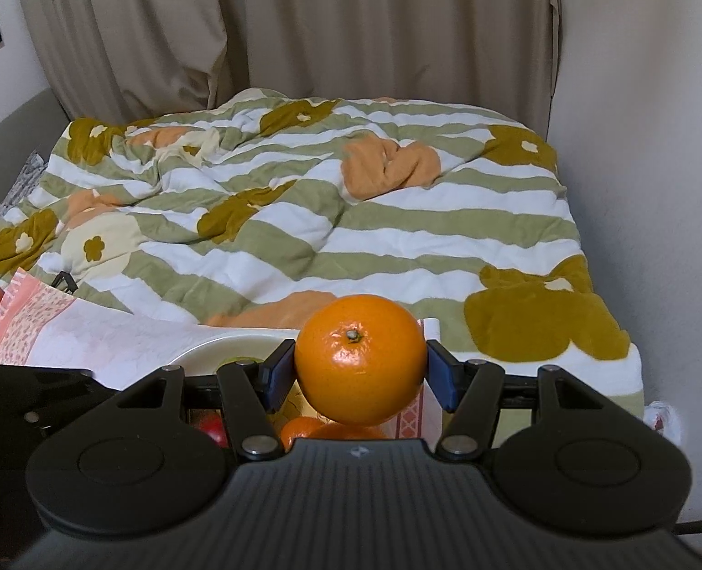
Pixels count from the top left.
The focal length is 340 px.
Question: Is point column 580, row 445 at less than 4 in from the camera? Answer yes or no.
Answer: Yes.

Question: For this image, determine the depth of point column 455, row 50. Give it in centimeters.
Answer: 92.4 cm, roughly.

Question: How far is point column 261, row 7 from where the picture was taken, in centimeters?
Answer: It's 84.3 cm away.

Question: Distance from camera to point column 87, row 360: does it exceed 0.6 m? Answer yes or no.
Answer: No.

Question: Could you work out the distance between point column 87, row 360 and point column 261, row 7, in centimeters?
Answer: Around 116.5 cm.

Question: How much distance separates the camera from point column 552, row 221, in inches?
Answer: Roughly 22.2 in from the viewpoint.

